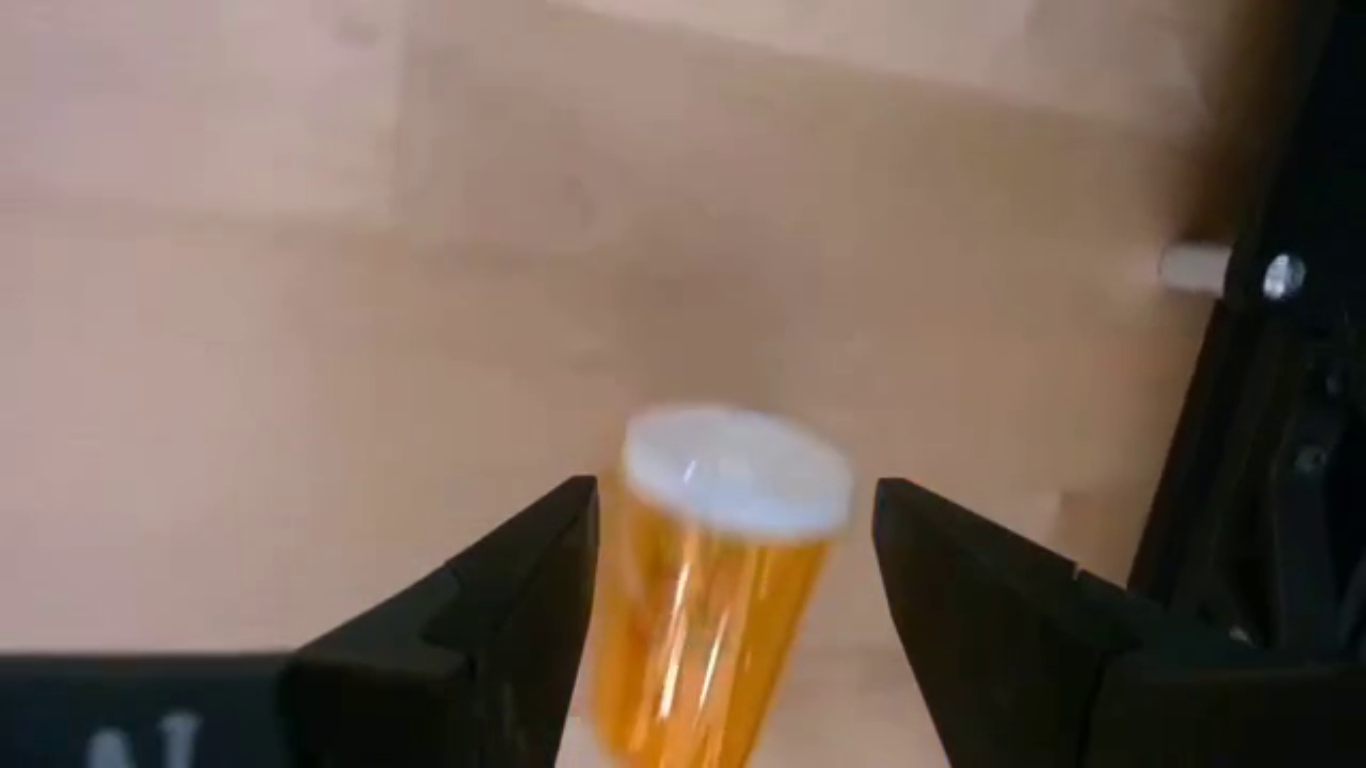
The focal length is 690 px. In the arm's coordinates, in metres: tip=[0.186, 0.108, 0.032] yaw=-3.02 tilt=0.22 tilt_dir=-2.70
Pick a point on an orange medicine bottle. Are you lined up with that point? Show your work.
Orange medicine bottle: at (716, 577)
Spot straight below the gripper: (705, 439)
Offset right in the image ≈ -0.001 m
Offset up in the image ≈ -0.019 m
Image right, in the arm's axes = (cos(yaw), sin(yaw)) = (cos(-3.02), sin(-3.02)) = (-0.993, -0.121)
Image up, in the arm's axes = (-sin(yaw), cos(yaw)) = (0.121, -0.993)
Move = offset right × image right + offset up × image up = -0.001 × (-0.993, -0.121) + (-0.019) × (0.121, -0.993) = (-0.001, 0.019) m
Target = tip + move = (0.186, 0.108) + (-0.001, 0.019) = (0.185, 0.127) m
Length of the move = √((-0.001)² + 0.019²) = 0.019 m
Lined up (within 0.02 m)? 0.019 < 0.02, so yes
